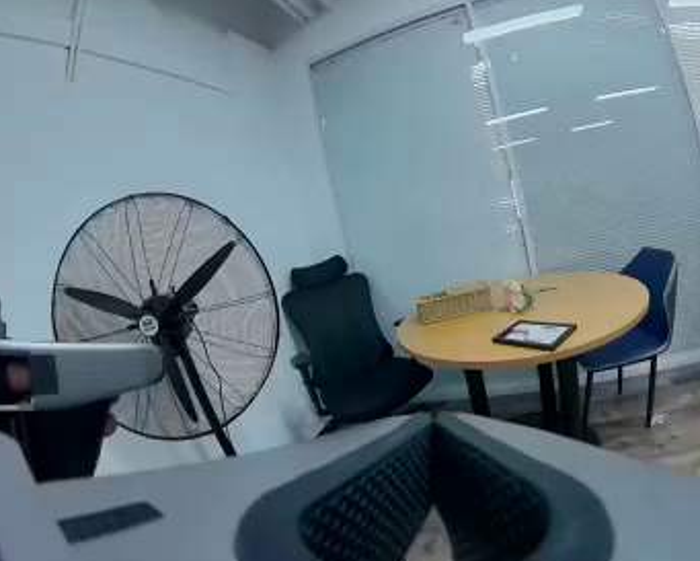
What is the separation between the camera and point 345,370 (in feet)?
5.61

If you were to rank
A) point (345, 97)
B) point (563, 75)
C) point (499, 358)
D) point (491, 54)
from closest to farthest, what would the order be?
point (499, 358) < point (563, 75) < point (491, 54) < point (345, 97)

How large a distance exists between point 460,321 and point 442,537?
2.836ft

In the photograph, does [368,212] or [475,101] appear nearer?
[475,101]

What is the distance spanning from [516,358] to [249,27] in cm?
233.9

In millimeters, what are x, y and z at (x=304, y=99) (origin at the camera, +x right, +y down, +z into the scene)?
(-339, -1143, 1861)

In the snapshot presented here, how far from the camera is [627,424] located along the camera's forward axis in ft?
3.26

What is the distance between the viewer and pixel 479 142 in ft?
4.70

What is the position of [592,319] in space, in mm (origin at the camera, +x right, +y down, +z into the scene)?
(682, 127, 708)

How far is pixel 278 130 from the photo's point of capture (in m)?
1.87

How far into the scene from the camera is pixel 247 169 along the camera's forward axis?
1655mm

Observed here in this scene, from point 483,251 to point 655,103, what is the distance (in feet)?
4.11

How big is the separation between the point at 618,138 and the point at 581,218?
0.47m

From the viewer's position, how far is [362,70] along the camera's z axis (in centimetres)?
166.8

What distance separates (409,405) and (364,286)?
81.7cm

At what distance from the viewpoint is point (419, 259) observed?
5.738ft

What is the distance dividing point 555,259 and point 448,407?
1.10 meters

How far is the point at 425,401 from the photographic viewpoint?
6.398ft

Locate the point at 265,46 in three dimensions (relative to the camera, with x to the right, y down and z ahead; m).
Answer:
(-0.658, -1.544, 1.835)

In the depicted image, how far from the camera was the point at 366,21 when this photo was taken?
5.153ft

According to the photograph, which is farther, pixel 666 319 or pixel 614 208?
pixel 614 208

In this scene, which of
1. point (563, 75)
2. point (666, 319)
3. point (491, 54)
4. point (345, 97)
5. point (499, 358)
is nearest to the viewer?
point (499, 358)
